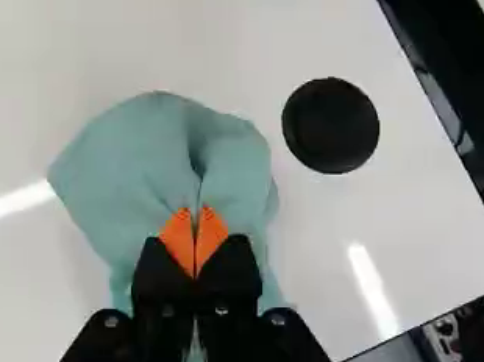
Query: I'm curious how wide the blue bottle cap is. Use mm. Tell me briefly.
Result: No blue bottle cap in view, so I can't say.
